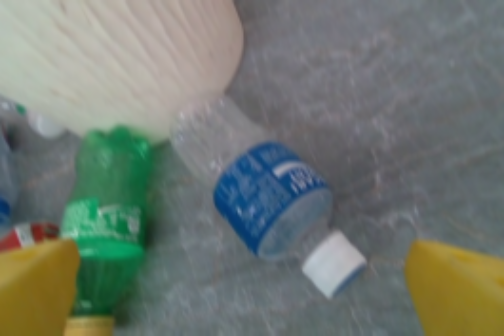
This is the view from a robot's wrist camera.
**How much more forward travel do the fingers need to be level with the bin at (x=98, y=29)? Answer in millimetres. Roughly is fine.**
approximately 141 millimetres

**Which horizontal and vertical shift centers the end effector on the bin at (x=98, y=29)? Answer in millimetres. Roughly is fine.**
91 millimetres to the left / 43 millimetres up

